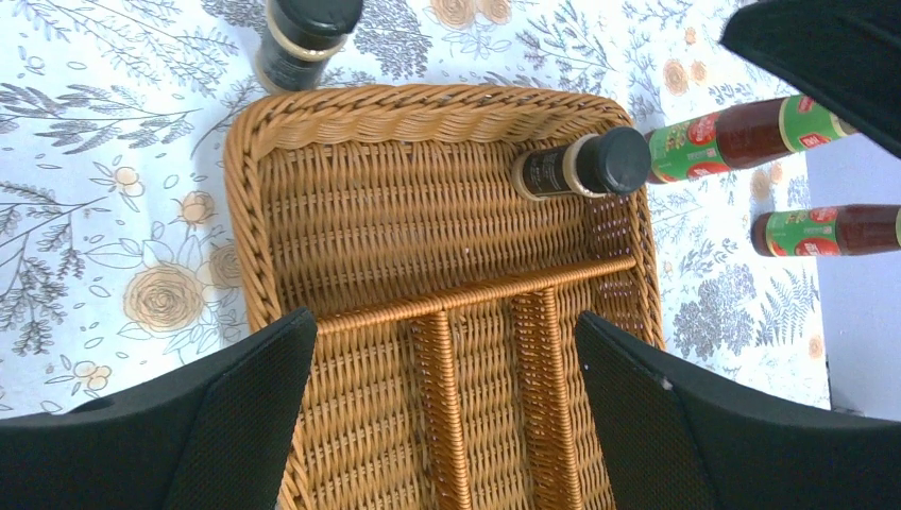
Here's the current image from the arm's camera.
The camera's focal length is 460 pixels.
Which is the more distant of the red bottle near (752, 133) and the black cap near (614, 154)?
That's the red bottle.

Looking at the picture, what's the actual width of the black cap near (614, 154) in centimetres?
Probably around 4.5 centimetres.

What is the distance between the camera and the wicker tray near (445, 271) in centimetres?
33.6 centimetres.

